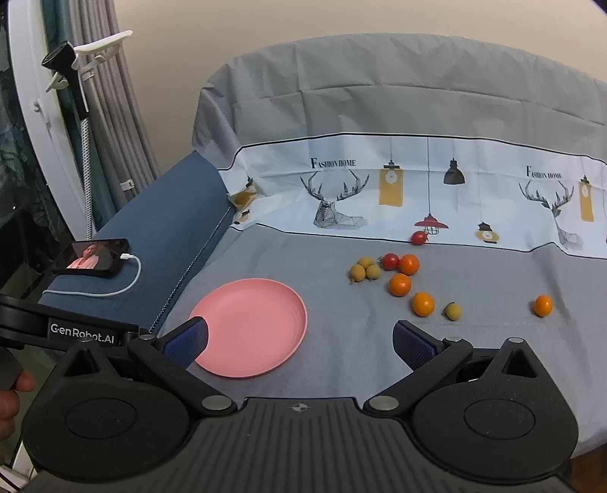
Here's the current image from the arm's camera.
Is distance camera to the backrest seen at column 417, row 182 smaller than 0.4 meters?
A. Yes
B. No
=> B.
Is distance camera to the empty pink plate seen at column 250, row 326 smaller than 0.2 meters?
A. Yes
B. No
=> B.
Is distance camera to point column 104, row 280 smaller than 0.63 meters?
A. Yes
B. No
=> A.
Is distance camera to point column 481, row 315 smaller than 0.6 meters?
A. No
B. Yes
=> B.
